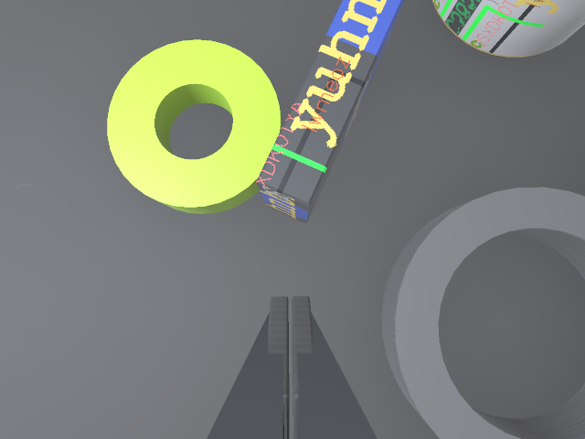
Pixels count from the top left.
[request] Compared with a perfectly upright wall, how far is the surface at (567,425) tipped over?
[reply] 0 deg
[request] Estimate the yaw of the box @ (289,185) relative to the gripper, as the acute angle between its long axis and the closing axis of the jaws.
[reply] 65 deg
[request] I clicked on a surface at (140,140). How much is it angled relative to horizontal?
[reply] 0 deg
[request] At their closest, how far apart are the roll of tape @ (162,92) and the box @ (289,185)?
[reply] 0.4 cm
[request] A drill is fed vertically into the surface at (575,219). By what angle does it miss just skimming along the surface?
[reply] 90 deg
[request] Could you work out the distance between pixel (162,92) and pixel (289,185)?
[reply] 7.6 cm
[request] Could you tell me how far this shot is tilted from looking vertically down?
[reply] 7 deg
